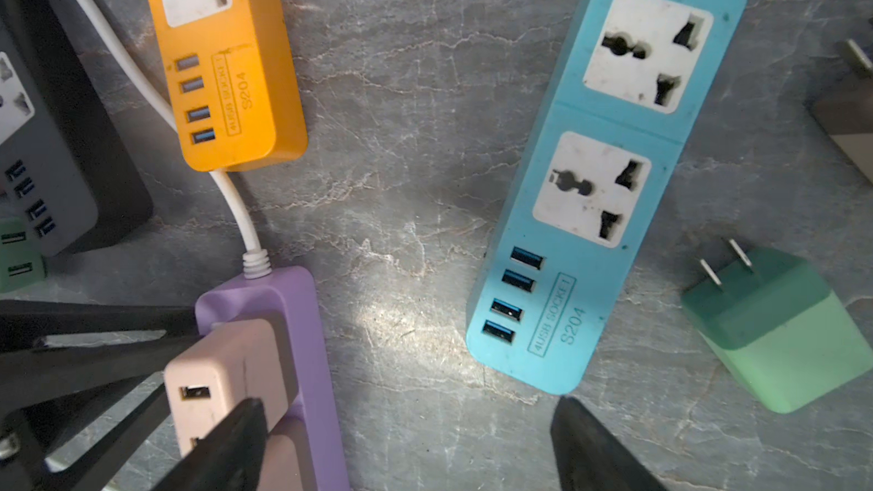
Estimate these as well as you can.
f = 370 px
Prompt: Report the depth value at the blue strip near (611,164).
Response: 0.138 m

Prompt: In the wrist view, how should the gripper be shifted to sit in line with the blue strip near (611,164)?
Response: right: 0.078 m, up: 0.039 m

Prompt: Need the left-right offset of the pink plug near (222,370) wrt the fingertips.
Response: left: 0.063 m

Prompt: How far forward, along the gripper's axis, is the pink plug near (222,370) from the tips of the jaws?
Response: 0.031 m

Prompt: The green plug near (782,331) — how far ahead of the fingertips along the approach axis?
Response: 0.040 m

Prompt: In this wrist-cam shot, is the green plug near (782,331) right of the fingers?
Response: yes

